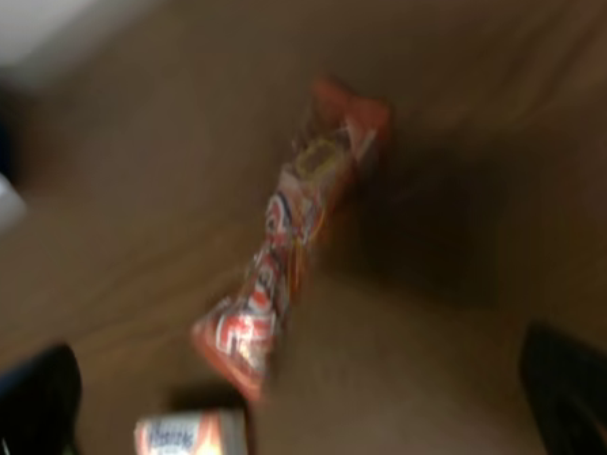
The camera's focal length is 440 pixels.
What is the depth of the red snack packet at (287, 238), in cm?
26.1
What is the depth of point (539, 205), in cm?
21.7
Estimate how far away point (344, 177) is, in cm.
26.7
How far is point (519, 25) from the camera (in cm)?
25.8
